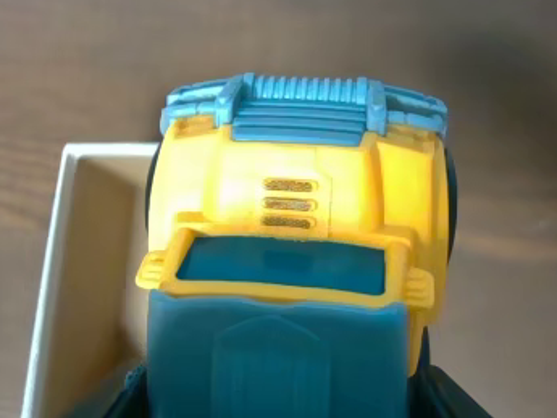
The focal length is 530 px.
Query: Who's farther from the camera here, the spot at x=480, y=283 or the spot at x=50, y=54? Return JSON.
Result: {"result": "spot at x=50, y=54"}
Query: Checking: how far is the spot at x=251, y=92 from my camera right now (cm)? Return JSON.
Result: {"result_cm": 9.5}
Query: What's the distance from my viewpoint to the spot at x=307, y=63 (cm)? Return JSON.
Result: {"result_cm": 40.8}
